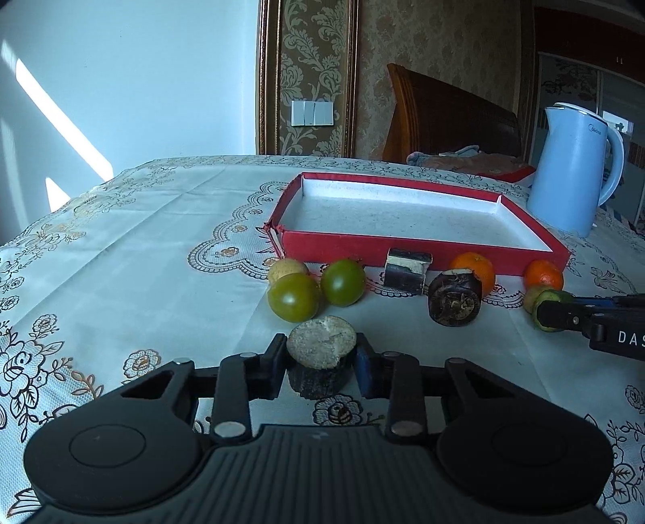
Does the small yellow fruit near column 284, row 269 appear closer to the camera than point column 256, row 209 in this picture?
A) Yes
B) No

A

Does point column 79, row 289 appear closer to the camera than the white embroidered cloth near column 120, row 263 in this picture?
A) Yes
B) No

A

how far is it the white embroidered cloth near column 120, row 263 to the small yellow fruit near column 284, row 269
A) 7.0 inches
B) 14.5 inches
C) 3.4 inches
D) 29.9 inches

A

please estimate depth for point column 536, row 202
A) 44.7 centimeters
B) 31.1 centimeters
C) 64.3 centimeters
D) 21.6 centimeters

A

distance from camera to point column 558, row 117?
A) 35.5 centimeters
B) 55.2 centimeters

A

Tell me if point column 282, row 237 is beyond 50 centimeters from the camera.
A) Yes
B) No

B

